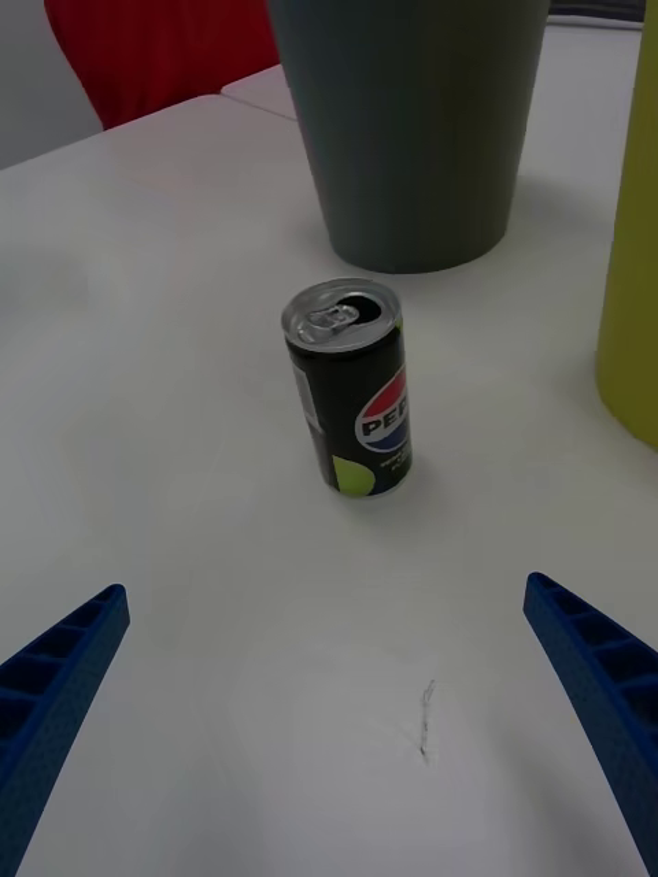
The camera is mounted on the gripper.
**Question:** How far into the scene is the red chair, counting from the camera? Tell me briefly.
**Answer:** 847 mm, roughly.

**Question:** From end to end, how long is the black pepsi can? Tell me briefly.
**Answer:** About 109 mm, I think.

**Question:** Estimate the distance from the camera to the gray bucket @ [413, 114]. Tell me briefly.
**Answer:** Somewhere near 335 mm.

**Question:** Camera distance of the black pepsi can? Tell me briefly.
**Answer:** I'd say 220 mm.

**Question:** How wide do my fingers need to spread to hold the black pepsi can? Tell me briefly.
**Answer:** 47 mm wide.

